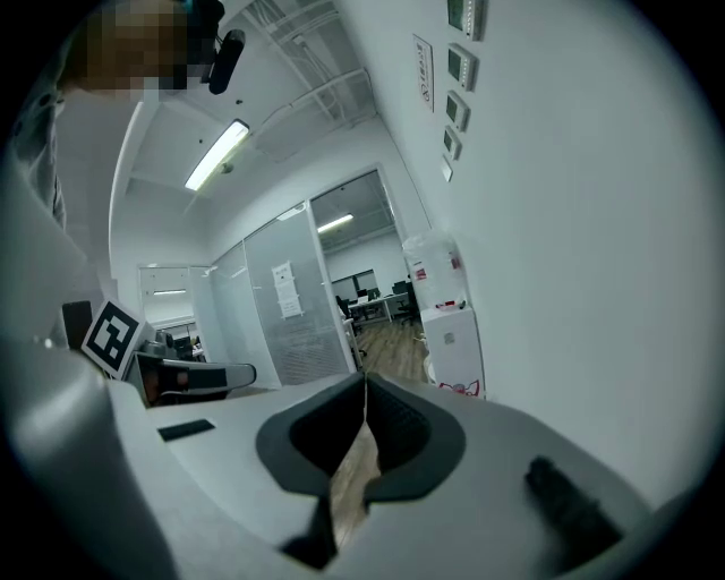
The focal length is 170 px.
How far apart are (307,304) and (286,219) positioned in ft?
3.735

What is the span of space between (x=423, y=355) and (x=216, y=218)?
429.1cm

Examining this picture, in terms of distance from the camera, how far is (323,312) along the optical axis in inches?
75.72

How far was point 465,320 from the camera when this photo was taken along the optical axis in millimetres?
827

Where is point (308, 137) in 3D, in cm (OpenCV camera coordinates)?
(-76.0, -205.6, 175.6)

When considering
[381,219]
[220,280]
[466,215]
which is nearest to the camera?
[466,215]

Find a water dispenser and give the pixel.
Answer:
(450, 334)

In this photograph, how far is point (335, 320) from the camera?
6.187 feet

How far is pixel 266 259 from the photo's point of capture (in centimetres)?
212.8

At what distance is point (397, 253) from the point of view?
14.993ft

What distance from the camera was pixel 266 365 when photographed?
2.302 meters

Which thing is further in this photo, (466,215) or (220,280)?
(220,280)

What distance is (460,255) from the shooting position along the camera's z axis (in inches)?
32.44

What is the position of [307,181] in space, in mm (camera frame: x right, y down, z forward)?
(-728, -1379, 1863)

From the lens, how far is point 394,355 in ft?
8.446

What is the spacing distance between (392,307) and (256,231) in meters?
3.851

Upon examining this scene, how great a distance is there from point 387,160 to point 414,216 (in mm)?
756

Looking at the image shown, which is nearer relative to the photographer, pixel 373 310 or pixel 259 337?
pixel 259 337
